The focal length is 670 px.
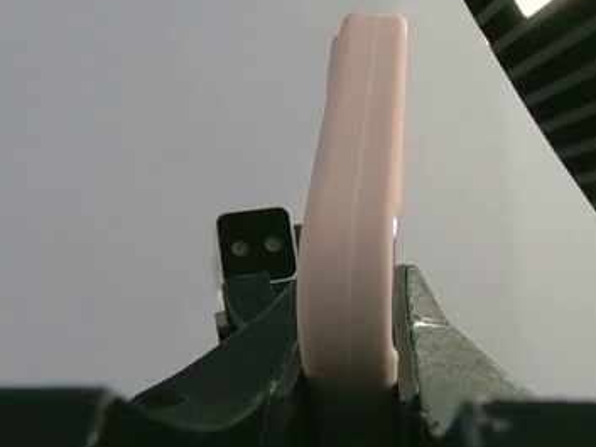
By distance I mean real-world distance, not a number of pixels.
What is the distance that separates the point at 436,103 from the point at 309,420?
0.855m

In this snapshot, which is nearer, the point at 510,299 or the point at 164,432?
the point at 164,432

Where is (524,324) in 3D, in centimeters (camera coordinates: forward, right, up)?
(89.7, 31.4, -14.2)

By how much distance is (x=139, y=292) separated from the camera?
32.34 inches

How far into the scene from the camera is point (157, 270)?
32.54 inches

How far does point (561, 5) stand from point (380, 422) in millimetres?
2733

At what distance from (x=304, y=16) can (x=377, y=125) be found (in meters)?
0.828

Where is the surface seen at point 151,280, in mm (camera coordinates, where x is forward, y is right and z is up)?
(825, -172, -68)

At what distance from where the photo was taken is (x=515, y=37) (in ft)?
9.214

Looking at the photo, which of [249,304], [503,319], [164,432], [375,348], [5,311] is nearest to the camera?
[164,432]

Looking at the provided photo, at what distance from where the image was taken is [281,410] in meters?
0.073

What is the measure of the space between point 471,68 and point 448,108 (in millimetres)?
72

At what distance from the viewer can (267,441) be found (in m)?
0.067

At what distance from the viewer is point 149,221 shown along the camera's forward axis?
32.65 inches

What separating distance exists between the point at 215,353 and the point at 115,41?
807 mm

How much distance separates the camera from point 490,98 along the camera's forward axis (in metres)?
0.917

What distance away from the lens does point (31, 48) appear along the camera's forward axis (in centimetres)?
82.2

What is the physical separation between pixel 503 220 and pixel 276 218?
0.619 metres

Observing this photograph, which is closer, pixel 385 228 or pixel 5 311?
pixel 385 228

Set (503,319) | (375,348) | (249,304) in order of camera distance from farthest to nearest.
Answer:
(503,319), (249,304), (375,348)

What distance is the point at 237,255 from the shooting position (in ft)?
1.163

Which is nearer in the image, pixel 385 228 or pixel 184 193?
pixel 385 228

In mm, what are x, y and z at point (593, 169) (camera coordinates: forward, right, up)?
(2895, 1354, 246)
